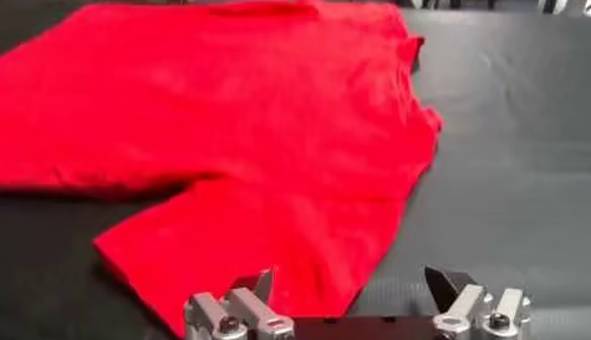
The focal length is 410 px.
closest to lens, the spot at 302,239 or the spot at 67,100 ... spot at 302,239
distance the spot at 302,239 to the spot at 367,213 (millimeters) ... 52
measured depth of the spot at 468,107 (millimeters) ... 392
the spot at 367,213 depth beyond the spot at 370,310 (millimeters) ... 45
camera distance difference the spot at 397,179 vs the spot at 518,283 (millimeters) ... 64
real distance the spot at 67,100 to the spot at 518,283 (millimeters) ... 422
